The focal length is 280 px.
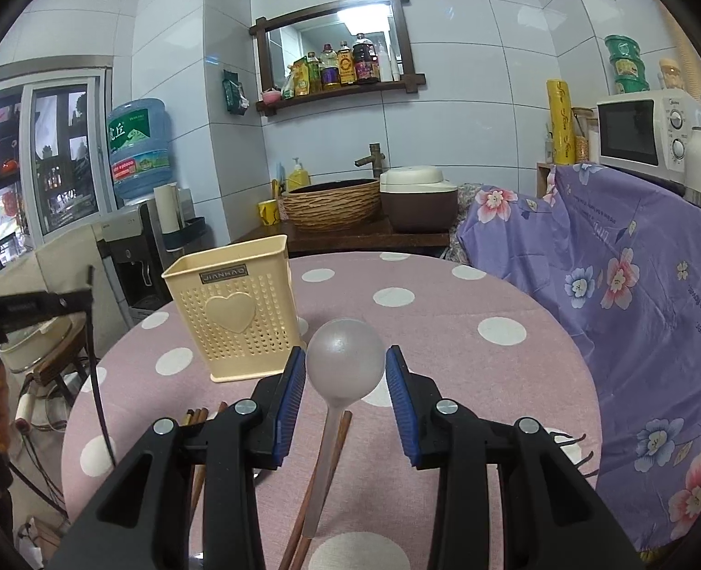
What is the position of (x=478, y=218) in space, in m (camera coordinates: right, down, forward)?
(0.374, -0.194, 0.749)

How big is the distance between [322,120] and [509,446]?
1339 mm

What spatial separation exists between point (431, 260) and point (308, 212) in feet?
1.529

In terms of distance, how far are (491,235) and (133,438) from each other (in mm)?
879

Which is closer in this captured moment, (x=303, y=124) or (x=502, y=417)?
(x=502, y=417)

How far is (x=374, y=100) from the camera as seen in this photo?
3.411 feet

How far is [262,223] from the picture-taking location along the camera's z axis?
1.235 meters

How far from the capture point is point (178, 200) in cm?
80.8

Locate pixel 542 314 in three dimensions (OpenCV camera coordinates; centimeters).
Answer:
(29.7, 4.6, 36.1)

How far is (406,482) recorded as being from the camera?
0.614 feet

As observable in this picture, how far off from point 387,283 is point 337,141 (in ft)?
2.995

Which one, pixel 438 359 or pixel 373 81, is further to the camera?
pixel 373 81

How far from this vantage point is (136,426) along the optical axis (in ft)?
0.792

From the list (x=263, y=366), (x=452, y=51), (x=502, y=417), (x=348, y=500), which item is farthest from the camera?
(x=452, y=51)

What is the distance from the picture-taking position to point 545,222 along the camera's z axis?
688 mm

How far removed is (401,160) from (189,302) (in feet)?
3.653

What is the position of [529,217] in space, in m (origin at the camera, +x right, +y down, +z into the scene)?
(0.521, -0.196, 0.682)

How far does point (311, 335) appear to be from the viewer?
0.405 m

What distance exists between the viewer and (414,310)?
433 millimetres

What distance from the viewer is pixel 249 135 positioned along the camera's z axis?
3.582ft

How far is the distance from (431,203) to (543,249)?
0.364 m

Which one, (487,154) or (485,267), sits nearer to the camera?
(485,267)

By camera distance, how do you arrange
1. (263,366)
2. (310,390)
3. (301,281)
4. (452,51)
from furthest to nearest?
(452,51) > (301,281) > (263,366) > (310,390)
